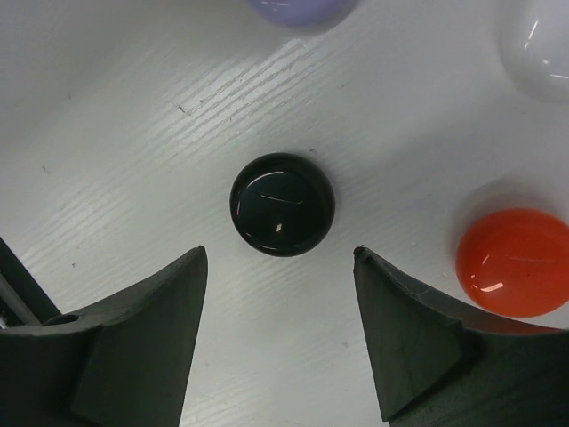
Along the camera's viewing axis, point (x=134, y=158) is 18.1 centimetres out.
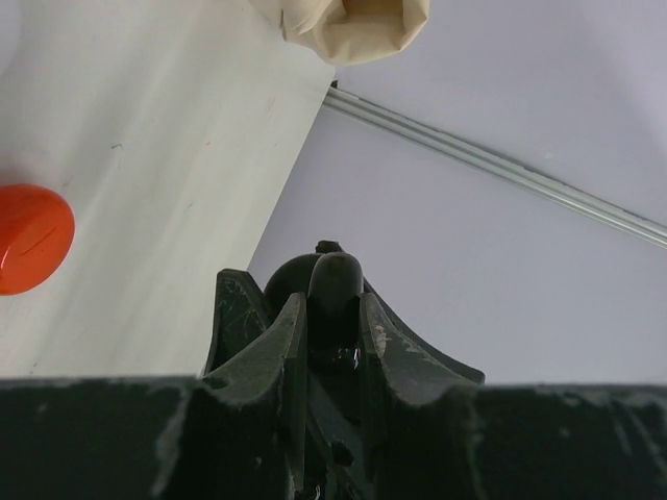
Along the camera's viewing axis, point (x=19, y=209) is 15.7 centimetres out.
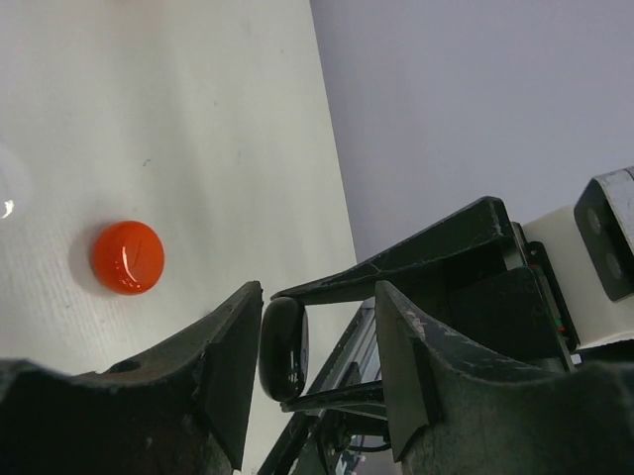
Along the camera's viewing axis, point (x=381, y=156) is 79.0 centimetres out.
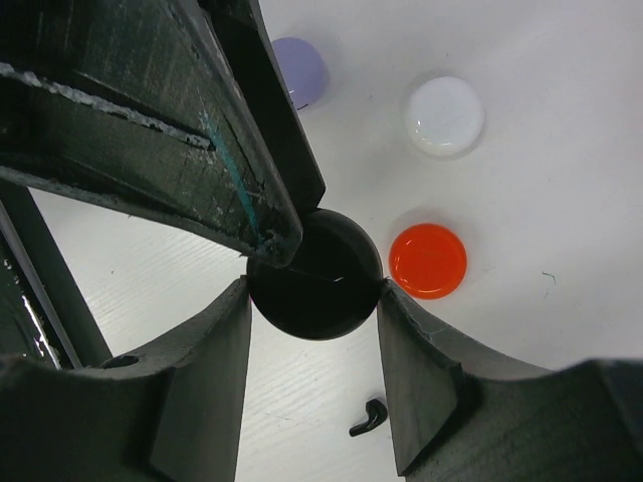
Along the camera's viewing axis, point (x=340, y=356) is 27.3 centimetres out.
